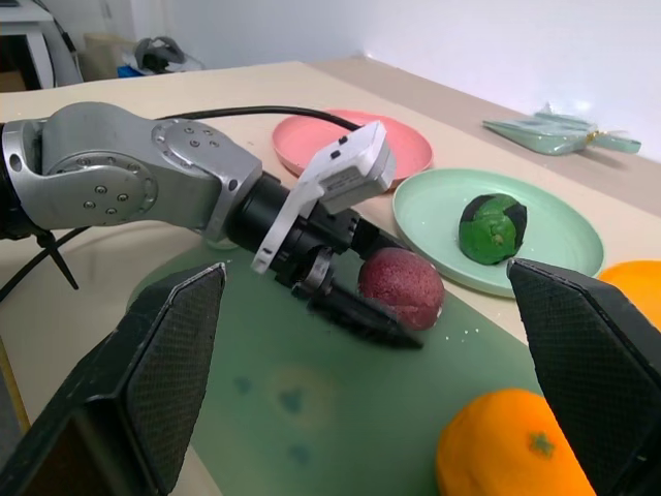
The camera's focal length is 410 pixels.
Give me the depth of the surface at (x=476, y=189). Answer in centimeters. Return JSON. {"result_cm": 44.9}
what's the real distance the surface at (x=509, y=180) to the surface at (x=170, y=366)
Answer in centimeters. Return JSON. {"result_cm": 44.6}
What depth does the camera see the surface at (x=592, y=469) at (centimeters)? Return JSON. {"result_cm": 7.0}
